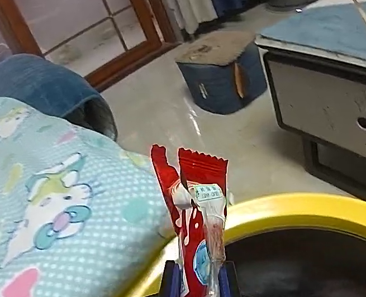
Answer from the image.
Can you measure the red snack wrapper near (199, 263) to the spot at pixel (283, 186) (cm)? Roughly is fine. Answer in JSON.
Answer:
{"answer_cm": 90}
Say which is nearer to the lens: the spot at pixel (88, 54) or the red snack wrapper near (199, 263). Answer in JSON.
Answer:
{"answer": "red snack wrapper near (199, 263)"}
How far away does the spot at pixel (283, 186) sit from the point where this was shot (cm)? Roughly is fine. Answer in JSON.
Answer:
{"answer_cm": 96}
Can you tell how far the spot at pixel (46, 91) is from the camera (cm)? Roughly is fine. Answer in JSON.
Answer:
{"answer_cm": 96}
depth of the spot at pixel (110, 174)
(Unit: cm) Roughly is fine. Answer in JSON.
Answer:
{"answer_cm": 28}
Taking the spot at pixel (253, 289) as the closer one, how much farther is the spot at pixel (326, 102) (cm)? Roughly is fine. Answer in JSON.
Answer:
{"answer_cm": 40}
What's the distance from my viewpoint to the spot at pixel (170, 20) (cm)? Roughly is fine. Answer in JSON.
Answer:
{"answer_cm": 213}
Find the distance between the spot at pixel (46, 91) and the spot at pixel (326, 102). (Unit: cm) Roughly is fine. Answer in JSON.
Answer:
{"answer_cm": 77}
